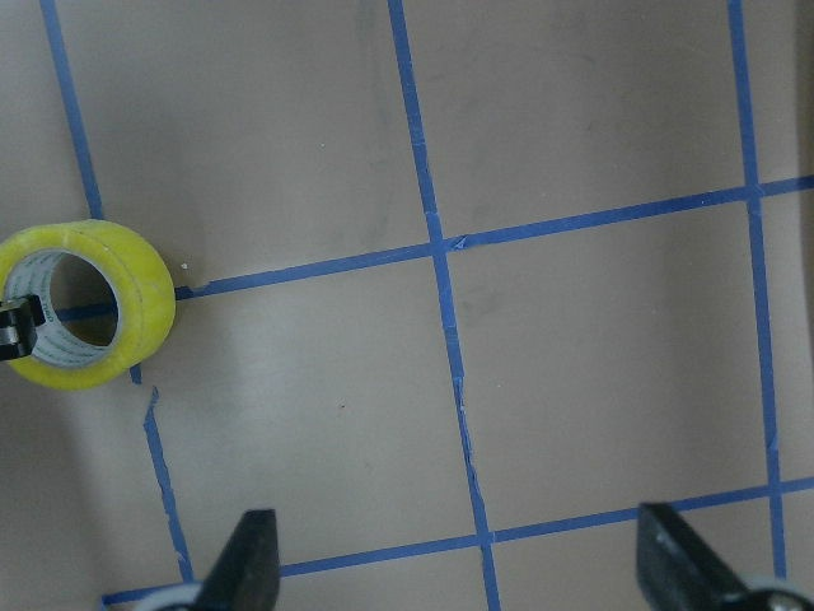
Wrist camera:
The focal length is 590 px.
gripper advance to level with the tape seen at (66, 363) = 10 in
lateral move to align with the tape = Left 10 in
